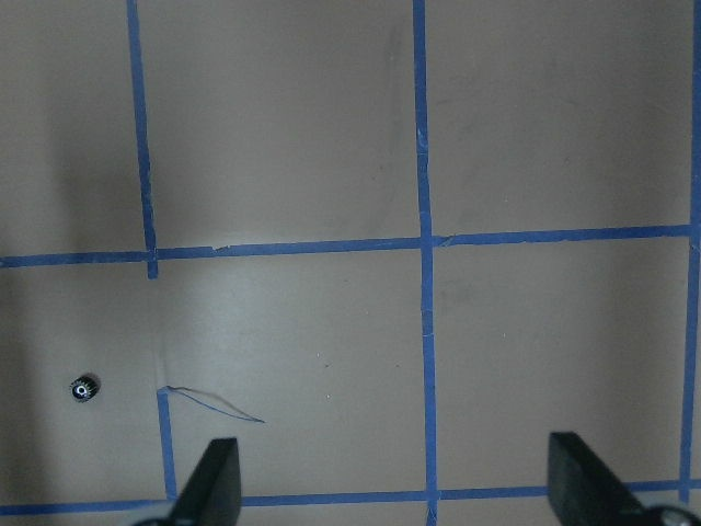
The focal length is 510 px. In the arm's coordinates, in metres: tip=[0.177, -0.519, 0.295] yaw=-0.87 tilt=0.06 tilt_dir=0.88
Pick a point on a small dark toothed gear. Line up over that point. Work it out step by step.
Small dark toothed gear: pixel (83, 388)
Spot straight below the gripper: (371, 310)
Offset right in the image ≈ -0.265 m
Offset up in the image ≈ -0.067 m
Image right, in the arm's axes = (cos(yaw), sin(yaw)) = (cos(-0.87), sin(-0.87)) = (0.645, -0.764)
Image up, in the arm's axes = (-sin(yaw), cos(yaw)) = (0.764, 0.645)
Move = offset right × image right + offset up × image up = -0.265 × (0.645, -0.764) + (-0.067) × (0.764, 0.645) = (-0.222, 0.159) m
Goal = tip + move = (0.177, -0.519) + (-0.222, 0.159) = (-0.045, -0.360) m
Distance to move = √((-0.222)² + 0.159²) = 0.273 m
Lined up before moving (within 0.02 m)? 0.273 ≥ 0.02, so no
